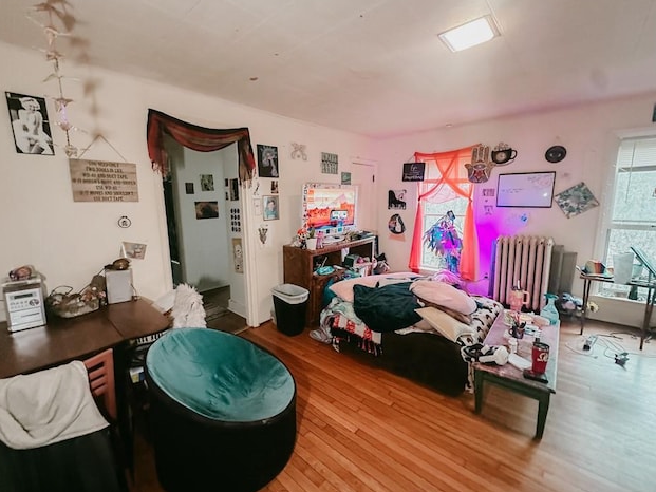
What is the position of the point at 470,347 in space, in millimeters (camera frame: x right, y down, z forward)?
(1018, 728, 2033)

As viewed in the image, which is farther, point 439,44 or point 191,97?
point 191,97

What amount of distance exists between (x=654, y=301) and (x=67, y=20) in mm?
5019

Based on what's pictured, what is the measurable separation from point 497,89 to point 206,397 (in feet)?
11.1

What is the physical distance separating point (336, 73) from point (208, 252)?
10.9ft

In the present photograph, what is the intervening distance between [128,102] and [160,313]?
5.46ft

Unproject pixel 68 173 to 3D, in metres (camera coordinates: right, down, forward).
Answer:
(-1.83, -0.51, 2.00)

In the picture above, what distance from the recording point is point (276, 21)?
5.14ft

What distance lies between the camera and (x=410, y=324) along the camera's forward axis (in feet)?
7.52

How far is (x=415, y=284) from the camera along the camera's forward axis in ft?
8.33

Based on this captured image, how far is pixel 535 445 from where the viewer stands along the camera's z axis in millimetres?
1728

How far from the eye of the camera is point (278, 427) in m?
1.51

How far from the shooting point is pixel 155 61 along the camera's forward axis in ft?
6.57

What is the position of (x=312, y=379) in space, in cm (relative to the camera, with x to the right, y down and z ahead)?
(-13, 112, 237)

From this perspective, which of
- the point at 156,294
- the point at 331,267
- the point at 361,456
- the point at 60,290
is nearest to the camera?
the point at 361,456

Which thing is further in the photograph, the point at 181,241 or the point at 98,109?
the point at 181,241

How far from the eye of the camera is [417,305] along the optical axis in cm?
242

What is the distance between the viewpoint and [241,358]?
1985mm

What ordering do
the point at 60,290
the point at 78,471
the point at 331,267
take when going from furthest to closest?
the point at 331,267
the point at 60,290
the point at 78,471

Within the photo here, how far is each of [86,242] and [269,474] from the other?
203 cm

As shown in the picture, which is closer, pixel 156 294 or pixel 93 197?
pixel 93 197

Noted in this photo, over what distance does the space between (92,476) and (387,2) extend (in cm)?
254

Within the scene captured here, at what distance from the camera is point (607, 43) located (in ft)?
5.92
